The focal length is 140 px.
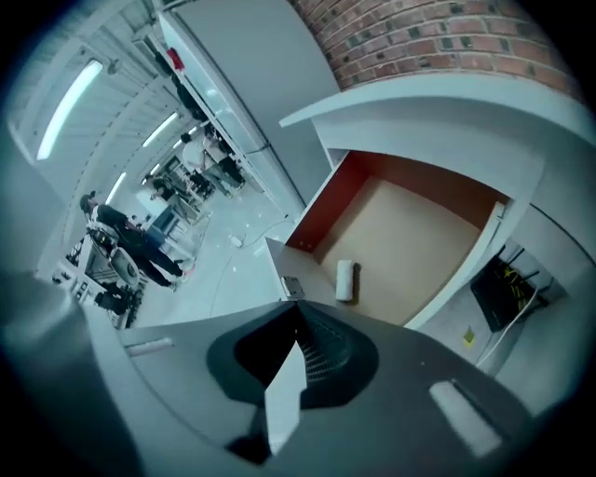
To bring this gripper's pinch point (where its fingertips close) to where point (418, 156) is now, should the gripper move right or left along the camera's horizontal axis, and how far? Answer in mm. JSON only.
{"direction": "right", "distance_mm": 136}

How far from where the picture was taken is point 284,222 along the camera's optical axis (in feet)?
4.331

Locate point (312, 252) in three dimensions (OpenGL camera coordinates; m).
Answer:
(0.043, -0.055, -0.402)

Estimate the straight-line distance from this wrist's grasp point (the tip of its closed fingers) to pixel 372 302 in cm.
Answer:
21.2

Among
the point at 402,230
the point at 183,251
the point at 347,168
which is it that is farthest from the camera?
the point at 183,251

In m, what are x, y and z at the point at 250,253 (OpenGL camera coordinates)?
(-0.440, -0.193, -1.257)

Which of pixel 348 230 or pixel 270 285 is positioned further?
pixel 270 285

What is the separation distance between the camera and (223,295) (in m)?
1.072

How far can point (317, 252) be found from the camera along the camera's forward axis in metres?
0.390

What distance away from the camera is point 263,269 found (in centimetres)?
105.3

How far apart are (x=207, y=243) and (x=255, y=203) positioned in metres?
0.977

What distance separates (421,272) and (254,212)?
1770 millimetres

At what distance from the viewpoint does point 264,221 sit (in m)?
1.515

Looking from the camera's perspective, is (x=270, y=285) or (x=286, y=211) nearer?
(x=270, y=285)

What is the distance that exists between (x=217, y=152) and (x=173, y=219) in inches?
70.30

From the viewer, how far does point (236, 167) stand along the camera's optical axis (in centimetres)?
305.9

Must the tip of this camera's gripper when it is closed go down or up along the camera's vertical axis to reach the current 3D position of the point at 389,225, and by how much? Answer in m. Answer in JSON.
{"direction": "up", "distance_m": 0.068}

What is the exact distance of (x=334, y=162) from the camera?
0.288 meters

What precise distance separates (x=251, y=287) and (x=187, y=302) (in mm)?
1033

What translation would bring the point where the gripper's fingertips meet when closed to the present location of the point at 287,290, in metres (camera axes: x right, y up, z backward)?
(-0.009, -0.036, -0.103)

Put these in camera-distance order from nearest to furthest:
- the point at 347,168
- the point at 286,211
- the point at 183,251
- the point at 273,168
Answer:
the point at 347,168 → the point at 273,168 → the point at 286,211 → the point at 183,251

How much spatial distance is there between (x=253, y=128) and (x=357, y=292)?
63.9cm

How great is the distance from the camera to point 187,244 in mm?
2406

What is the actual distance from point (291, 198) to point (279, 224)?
0.641 meters

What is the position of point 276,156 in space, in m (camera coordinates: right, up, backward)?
(-0.093, 0.337, -0.565)

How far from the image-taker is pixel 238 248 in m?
1.410
